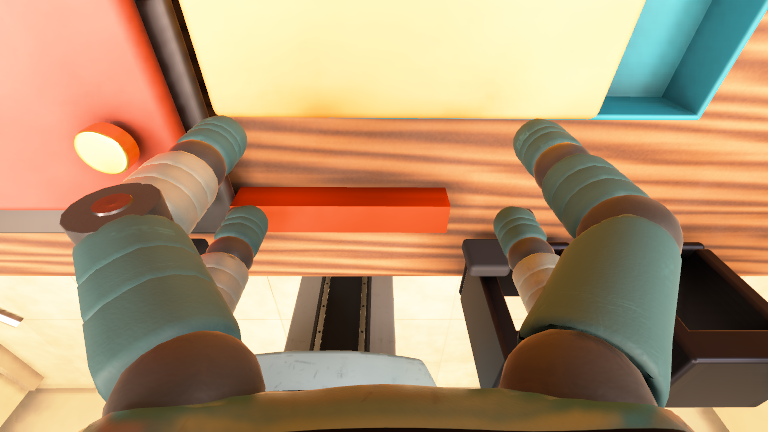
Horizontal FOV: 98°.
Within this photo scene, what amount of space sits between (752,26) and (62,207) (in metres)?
0.358

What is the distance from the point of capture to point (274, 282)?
62.08 inches

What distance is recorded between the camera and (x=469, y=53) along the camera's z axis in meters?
0.131

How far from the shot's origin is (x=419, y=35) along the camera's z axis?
12.7cm

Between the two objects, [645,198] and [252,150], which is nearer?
[645,198]

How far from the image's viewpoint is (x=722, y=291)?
0.736ft

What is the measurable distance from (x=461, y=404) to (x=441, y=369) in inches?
90.77

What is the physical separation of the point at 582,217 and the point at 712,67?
144 mm

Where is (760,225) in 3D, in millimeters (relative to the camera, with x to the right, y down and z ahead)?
(286, 7, 253)

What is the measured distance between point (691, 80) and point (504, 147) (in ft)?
0.299

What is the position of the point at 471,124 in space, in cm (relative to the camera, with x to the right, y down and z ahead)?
(5.3, -5.5, 20.1)

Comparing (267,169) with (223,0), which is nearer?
(223,0)

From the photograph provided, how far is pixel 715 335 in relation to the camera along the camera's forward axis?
188 millimetres

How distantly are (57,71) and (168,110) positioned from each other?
45 mm

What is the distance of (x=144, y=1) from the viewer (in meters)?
0.148

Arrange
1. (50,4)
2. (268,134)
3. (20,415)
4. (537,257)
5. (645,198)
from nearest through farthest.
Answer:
(645,198)
(537,257)
(50,4)
(268,134)
(20,415)

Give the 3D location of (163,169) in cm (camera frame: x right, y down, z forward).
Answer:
(-5.3, -1.1, 8.0)

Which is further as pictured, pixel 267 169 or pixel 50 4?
pixel 267 169

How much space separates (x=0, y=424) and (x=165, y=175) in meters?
3.101

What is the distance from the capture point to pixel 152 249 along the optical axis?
2.29 inches

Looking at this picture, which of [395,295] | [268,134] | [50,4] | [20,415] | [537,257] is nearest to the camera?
[537,257]

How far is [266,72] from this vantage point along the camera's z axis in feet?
0.444

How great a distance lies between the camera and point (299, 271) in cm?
28.1
